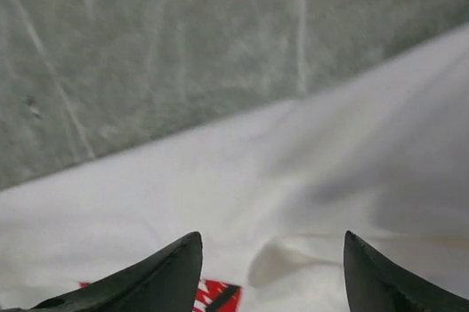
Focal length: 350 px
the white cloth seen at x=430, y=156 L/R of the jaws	right
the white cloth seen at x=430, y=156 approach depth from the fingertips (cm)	3.1
